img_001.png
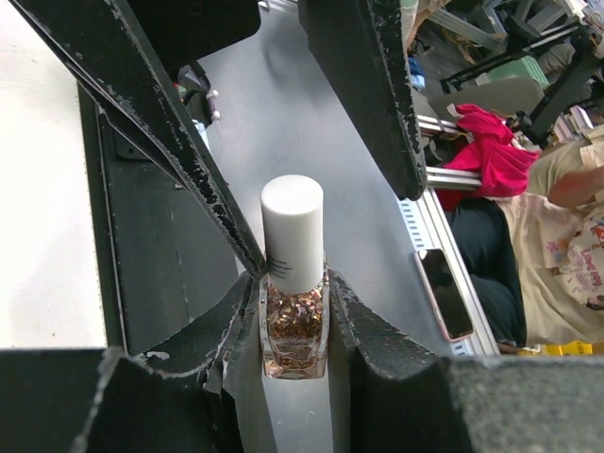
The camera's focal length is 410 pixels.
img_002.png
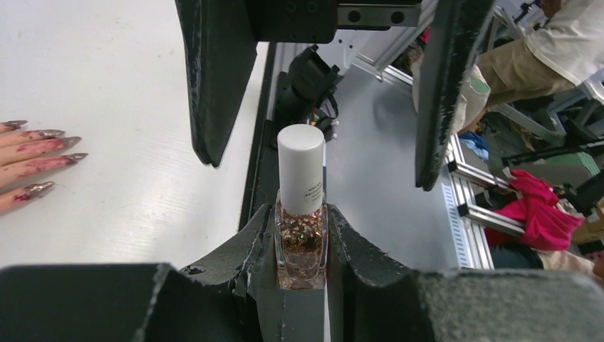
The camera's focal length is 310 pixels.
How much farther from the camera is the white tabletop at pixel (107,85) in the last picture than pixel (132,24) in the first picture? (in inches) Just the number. 14.2
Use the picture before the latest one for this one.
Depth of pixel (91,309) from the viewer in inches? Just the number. 14.7
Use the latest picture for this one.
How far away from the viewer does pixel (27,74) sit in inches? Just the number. 15.8
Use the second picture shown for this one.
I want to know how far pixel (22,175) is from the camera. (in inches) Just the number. 12.8
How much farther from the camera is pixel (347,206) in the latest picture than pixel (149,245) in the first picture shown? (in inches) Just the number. 5.7
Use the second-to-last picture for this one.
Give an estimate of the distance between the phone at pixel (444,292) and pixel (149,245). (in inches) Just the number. 18.4
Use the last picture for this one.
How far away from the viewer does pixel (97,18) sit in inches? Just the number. 19.4
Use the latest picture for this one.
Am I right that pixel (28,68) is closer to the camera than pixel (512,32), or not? Yes.
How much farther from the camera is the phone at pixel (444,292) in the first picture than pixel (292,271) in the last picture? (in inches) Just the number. 21.3
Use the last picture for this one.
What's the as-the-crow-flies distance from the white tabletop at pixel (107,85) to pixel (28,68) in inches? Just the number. 3.5
